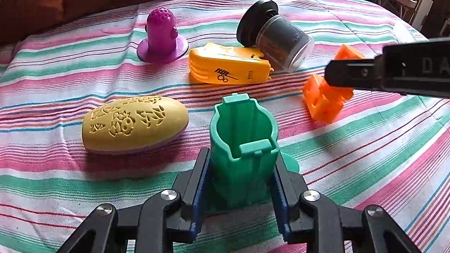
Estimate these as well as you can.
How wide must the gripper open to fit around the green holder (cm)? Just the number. 2.9
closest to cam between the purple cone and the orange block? orange block
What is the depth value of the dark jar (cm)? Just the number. 19.4
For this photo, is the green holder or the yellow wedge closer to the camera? green holder
